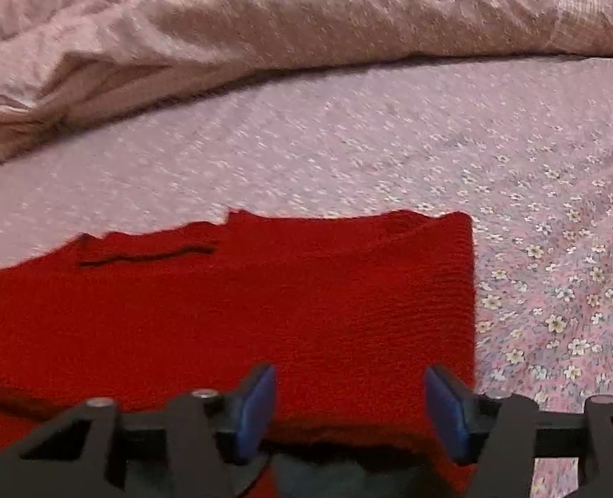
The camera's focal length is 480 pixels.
Prompt: Is the point at <568, 481> set back farther from the camera than the pink blanket at <279, 21>?
Response: No

Prompt: Looking at this photo, what's the depth of the point at <196, 272>?
Response: 30.8 cm

Prompt: What depth does the camera see the point at <583, 110> at?
Response: 46.1 cm

Prompt: I'd like the distance from the camera to the point at <313, 141>.
Response: 48.7 cm

Prompt: Between the point at <562, 110> and the point at <245, 274>, what's closest to the camera?
Response: The point at <245, 274>

Prompt: Next, the distance between the point at <313, 141> and the pink blanket at <279, 21>.
Response: 24.4 cm

Prompt: Need depth of the point at <28, 309> from the camera.
Response: 30.2 cm

